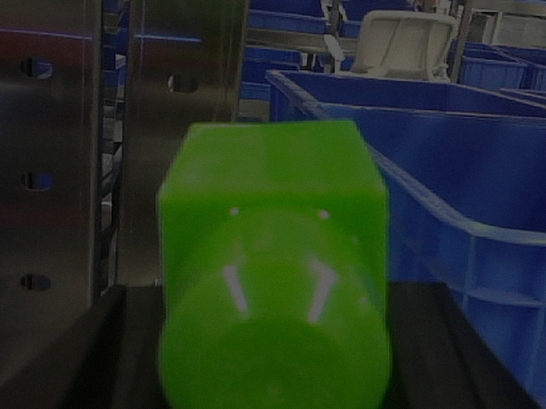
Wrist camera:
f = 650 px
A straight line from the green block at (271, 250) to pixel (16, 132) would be 19.3 cm long.
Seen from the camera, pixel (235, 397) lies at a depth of 8.6 cm.
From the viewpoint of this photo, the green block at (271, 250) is 8.6 cm away.
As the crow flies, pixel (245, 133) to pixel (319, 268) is 3.5 cm.
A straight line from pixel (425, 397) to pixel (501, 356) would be 23.7 cm long.
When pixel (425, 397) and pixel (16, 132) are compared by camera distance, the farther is pixel (16, 132).
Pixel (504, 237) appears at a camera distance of 27.6 cm.
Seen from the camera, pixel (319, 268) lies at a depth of 8.6 cm.
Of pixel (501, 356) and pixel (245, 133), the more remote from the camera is pixel (501, 356).
